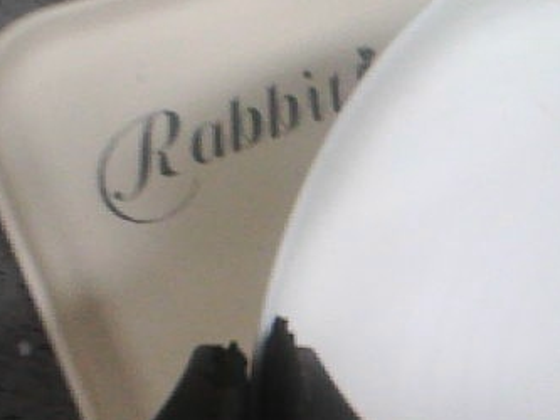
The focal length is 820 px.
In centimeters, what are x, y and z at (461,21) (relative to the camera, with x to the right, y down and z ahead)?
(3.4, -3.5, 15.5)

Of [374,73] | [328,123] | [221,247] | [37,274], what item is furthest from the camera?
[328,123]

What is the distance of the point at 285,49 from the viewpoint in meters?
0.26

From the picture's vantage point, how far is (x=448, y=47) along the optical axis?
0.514ft

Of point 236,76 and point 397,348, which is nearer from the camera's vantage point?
point 397,348

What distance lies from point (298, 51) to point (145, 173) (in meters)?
0.07

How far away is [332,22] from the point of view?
27.1cm

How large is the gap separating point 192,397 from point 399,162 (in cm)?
7.1

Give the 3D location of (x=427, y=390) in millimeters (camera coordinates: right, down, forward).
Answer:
(29, 35, 160)

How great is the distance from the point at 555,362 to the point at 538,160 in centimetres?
4.1

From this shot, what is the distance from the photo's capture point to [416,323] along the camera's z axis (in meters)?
0.16

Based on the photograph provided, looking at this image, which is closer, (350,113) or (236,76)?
(350,113)

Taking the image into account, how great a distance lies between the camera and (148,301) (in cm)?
22.6

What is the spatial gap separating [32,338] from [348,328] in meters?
0.10

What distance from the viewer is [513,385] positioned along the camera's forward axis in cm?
16.6

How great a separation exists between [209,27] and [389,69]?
11.9 centimetres

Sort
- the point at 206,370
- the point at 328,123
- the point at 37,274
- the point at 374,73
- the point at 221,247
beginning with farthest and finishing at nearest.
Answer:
the point at 328,123 → the point at 221,247 → the point at 37,274 → the point at 374,73 → the point at 206,370

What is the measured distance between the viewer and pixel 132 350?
0.22 meters

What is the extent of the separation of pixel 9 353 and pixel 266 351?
0.11 m

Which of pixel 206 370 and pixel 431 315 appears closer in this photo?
pixel 206 370

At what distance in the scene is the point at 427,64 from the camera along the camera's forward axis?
0.511 ft

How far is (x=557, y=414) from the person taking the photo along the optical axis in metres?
0.17

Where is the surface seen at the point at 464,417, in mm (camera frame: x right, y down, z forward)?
(36, 41, 163)
